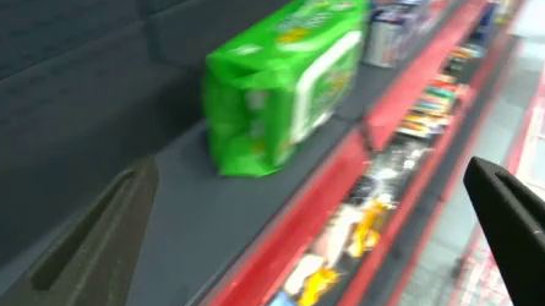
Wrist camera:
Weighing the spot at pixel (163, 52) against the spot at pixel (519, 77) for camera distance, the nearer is the spot at pixel (163, 52).
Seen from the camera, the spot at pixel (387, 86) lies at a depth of 0.49 m.
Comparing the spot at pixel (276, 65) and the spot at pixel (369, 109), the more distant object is the spot at pixel (369, 109).
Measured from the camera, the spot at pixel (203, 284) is 0.28 m away.
